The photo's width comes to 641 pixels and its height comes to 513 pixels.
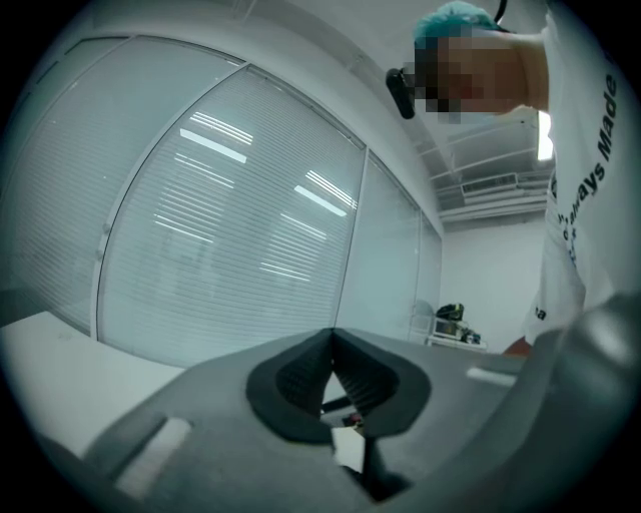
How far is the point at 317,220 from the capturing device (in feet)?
3.398

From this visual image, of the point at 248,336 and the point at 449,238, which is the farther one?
the point at 449,238

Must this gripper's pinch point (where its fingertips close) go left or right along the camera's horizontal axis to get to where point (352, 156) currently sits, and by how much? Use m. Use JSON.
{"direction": "right", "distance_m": 0.282}

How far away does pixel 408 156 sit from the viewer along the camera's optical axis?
201.4 centimetres

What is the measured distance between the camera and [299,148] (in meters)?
0.963

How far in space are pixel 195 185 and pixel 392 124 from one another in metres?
2.733

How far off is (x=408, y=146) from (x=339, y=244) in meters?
2.455

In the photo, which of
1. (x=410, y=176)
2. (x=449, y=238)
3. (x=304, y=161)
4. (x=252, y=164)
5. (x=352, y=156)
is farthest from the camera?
(x=449, y=238)

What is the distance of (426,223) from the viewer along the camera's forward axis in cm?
230.5

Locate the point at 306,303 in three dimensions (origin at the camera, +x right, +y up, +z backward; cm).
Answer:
(-9.7, -31.1, -95.8)

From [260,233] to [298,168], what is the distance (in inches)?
21.09

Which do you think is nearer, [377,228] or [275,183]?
[275,183]

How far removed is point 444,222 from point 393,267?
2.807 m

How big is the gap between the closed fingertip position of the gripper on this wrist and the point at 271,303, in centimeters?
80.3

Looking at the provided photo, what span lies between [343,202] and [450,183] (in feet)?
11.017

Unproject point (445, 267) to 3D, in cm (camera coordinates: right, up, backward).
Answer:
(277.9, -25.7, -285.1)

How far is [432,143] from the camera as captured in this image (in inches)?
81.42

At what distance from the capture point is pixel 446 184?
2.734m

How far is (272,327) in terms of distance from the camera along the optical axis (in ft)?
2.676

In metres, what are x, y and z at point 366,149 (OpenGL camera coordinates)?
(0.472, 1.131, -1.386)

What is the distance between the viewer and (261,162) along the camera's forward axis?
805 millimetres

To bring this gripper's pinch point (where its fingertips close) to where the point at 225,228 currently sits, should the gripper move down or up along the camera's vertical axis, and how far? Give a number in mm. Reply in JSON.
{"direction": "up", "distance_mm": 191}

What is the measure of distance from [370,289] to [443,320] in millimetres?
2090

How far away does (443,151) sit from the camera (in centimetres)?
204.3

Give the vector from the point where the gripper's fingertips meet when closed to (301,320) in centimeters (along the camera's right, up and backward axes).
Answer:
(-13.6, -36.5, -81.9)

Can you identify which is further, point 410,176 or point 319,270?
point 410,176

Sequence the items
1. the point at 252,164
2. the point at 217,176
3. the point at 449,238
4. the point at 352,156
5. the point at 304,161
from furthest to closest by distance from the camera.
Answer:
the point at 449,238
the point at 352,156
the point at 304,161
the point at 252,164
the point at 217,176
